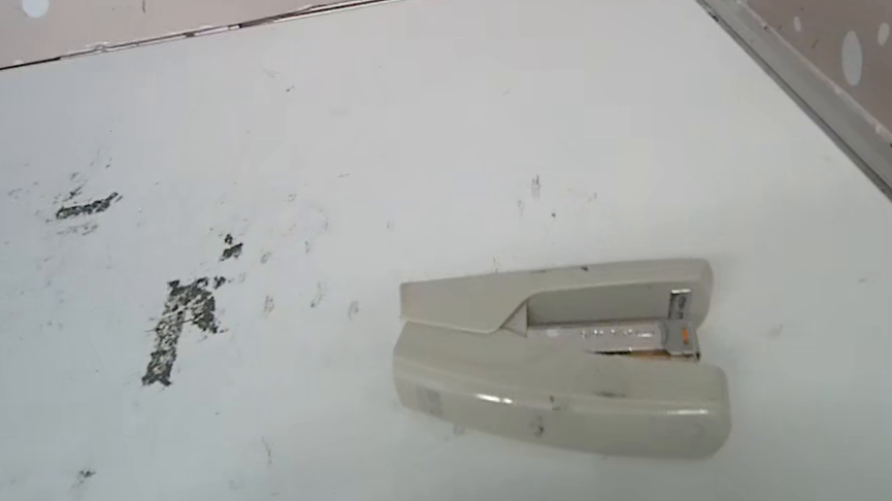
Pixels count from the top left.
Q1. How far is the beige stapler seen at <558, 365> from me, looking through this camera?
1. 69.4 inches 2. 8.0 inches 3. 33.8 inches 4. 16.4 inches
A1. 2

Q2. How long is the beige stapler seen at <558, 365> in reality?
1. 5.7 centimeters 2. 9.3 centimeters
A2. 2

